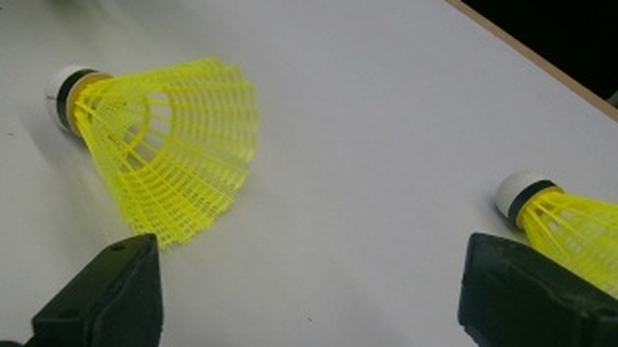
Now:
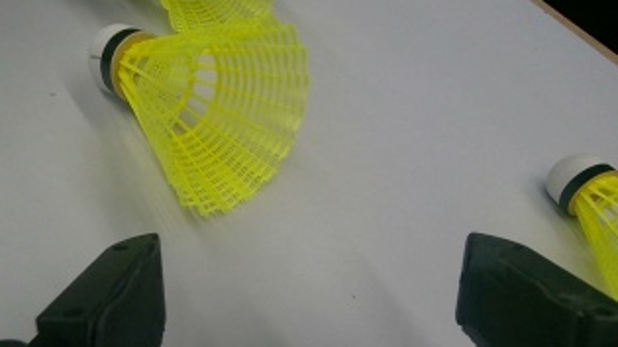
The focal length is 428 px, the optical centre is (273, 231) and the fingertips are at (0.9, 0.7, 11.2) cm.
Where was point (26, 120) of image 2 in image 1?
out of view
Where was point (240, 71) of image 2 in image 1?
[193, 107]
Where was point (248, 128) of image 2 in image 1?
[203, 160]
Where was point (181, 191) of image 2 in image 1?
[137, 224]
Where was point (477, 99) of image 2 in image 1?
[429, 121]
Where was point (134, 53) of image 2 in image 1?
[88, 94]
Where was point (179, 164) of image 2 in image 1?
[136, 198]
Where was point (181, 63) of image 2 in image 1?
[136, 101]
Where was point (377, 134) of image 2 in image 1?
[332, 159]
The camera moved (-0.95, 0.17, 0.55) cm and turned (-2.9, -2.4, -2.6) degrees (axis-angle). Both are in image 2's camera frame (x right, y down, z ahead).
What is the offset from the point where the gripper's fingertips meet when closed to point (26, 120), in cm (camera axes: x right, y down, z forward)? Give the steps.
In image 1: out of view, so can't triangulate
Depth ≈ 15.3 cm
Right of the camera = (x - centre x) * depth / focal length = (26 - 273) * 15.3 / 428 = -8.8 cm
Down from the camera = (y - centre y) * depth / focal length = (120 - 231) * 15.3 / 428 = -4.0 cm
From the fingertips = (right, down, depth) - fingertips = (-8.8, -4.0, 15.3) - (0.9, 0.7, 11.2) = (-9.7, -4.7, 4.1) cm
Between the fingers? no
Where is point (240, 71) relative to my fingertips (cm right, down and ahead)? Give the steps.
In image 1: (193, 107)
Lens distortion: small
Corrected for the turn = (193, 107) rotated by (2.9, 2.4, 2.6) degrees = (217, 81)
Parallax in x = 217 - 240 = -23 px
Pixels from centre = 217 - 273 = -56 px
Depth = (focal length * move right - pixels from centre * move ahead) / parallax = (428 * (-0.95) - (-56) * 0.55) / (-23) = (-406.6 - (-30.8)) / (-23) = -375.8 / (-23) = 16.3 cm
Right of the camera = (x - centre x) * depth / focal length = (240 - 273) * 16.3 / 428 = -1.3 cm
Down from the camera = (y - centre y) * depth / focal length = (71 - 231) * 16.3 / 428 = -6.1 cm
From the fingertips = (right, down, depth) - fingertips = (-1.3, -6.1, 16.3) - (0.9, 0.7, 11.2) = (-2.2, -6.8, 5.1) cm
Between the fingers? no
